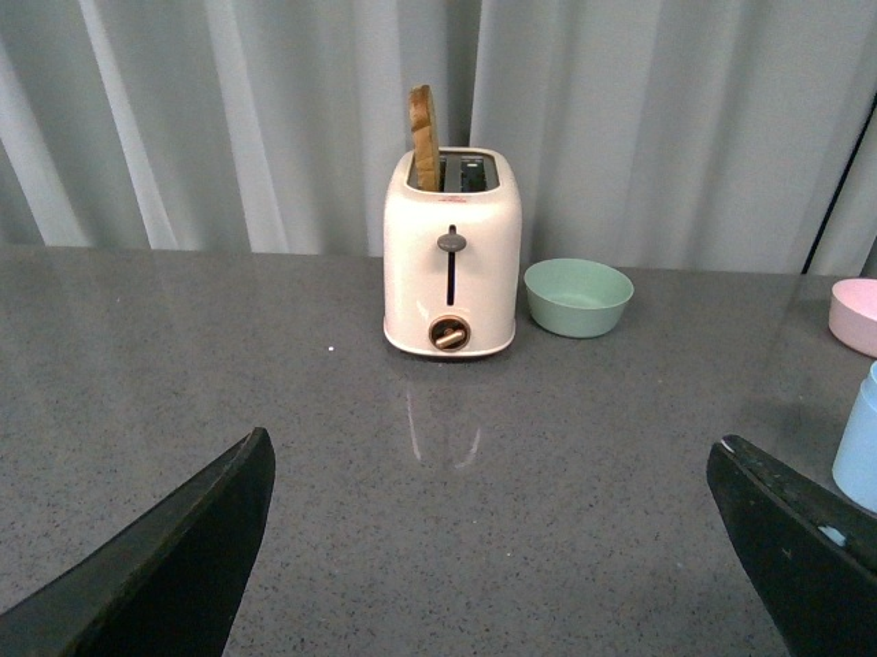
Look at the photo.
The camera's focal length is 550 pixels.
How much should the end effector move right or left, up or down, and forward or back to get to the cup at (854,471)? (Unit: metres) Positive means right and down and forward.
(0.304, 0.222, 0.223)
